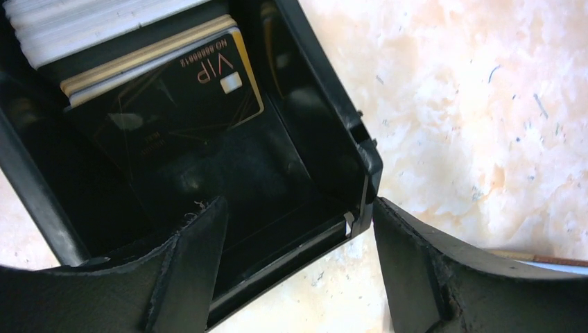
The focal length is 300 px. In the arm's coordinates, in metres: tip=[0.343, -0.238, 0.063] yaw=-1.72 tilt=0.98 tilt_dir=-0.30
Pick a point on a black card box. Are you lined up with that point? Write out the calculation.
Black card box: at (290, 168)
Going straight down, the gripper lands at: (282, 203)
Gap right in the picture ~ 0.005 m
Gap up in the picture ~ 0.023 m
Picture right, in the arm's axes = (cos(yaw), sin(yaw)) = (cos(-1.72), sin(-1.72)) = (-0.149, -0.989)
Picture up, in the arm's axes = (-sin(yaw), cos(yaw)) = (0.989, -0.149)
Move = gap right * picture right + gap up * picture up = 0.005 * (-0.149, -0.989) + 0.023 * (0.989, -0.149) = (0.022, -0.008) m
New position = tip + move = (0.343, -0.238) + (0.022, -0.008) = (0.365, -0.246) m
Length of the move = sqrt(0.022**2 + (-0.008)**2) = 0.023 m
Lined up (within 0.02 m)? 0.023 >= 0.02, so no
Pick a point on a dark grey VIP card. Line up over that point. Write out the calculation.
Dark grey VIP card: at (158, 117)
Going straight down, the gripper lands at: (282, 203)
Gap right in the picture ~ -0.071 m
Gap up in the picture ~ 0.045 m
Picture right, in the arm's axes = (cos(yaw), sin(yaw)) = (cos(-1.72), sin(-1.72)) = (-0.149, -0.989)
Picture up, in the arm's axes = (-sin(yaw), cos(yaw)) = (0.989, -0.149)
Move = gap right * picture right + gap up * picture up = -0.071 * (-0.149, -0.989) + 0.045 * (0.989, -0.149) = (0.055, 0.064) m
New position = tip + move = (0.343, -0.238) + (0.055, 0.064) = (0.398, -0.174) m
Length of the move = sqrt(0.055**2 + 0.064**2) = 0.084 m
Lined up before the move (within 0.02 m)? 0.084 >= 0.02, so no
